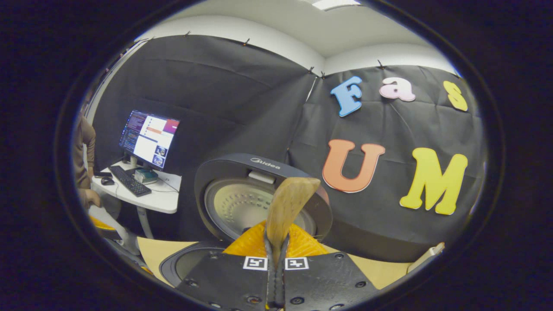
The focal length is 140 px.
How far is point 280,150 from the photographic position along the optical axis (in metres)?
0.99

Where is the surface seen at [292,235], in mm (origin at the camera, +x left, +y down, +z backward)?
(-15, 66, -108)

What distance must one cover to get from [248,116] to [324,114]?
0.53 meters

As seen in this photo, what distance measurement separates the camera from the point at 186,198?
923 millimetres

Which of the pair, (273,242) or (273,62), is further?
(273,62)

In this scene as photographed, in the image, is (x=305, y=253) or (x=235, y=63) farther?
(x=235, y=63)

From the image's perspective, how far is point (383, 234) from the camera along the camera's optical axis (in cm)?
42.1

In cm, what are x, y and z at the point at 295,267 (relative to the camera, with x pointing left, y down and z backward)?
(-1.2, 6.4, -6.0)

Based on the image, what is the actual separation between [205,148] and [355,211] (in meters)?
1.01

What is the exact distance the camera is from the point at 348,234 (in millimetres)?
572

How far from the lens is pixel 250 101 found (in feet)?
2.88

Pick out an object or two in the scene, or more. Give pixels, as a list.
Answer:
- lid (242, 203)

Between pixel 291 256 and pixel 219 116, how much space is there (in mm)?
1013

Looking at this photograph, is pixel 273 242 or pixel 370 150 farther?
pixel 370 150

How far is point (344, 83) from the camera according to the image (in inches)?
31.65

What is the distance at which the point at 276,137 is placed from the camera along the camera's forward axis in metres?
0.95

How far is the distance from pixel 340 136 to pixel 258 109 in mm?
574

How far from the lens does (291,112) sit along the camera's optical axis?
0.98m
